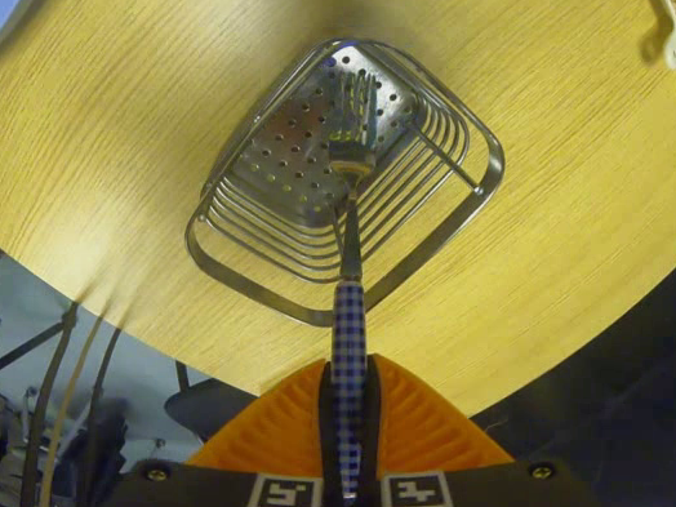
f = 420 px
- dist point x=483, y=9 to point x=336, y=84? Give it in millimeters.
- 98 mm.
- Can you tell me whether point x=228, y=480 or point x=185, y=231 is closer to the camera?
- Point x=228, y=480.
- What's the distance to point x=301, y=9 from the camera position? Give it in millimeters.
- 178 mm.
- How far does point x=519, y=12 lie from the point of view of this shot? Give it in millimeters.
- 185 mm.
